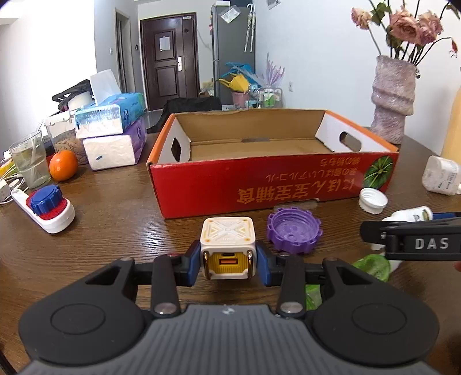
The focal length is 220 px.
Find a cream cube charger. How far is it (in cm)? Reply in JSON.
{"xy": [228, 240], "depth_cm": 13.8}
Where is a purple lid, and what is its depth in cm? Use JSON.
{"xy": [293, 229], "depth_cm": 19.9}
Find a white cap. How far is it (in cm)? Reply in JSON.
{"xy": [372, 201], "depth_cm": 23.3}
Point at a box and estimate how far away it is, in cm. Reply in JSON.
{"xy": [210, 163], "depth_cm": 20.5}
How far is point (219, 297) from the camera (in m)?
0.160
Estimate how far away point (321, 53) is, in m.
1.110
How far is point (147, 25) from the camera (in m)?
3.204
